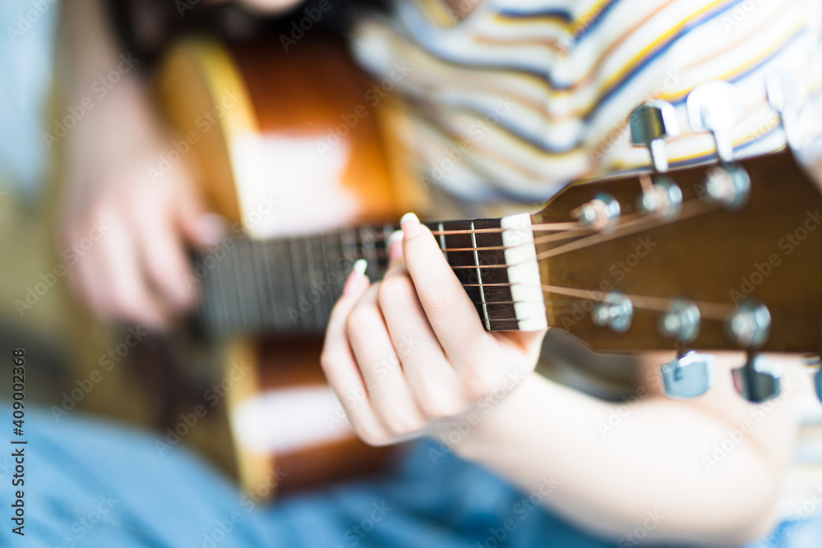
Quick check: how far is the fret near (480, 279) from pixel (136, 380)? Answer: Taking depth into account, the fret near (480, 279) and pixel (136, 380) are 17.9 inches apart.
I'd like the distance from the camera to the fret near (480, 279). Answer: The distance between the camera and the fret near (480, 279) comes out to 16.0 inches.
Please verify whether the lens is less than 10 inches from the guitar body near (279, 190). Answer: no
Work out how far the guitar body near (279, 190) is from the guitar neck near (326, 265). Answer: The guitar neck near (326, 265) lies at a distance from the guitar body near (279, 190) of about 4.6 inches.
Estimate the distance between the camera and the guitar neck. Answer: The camera sees the guitar neck at a depth of 21.4 inches.
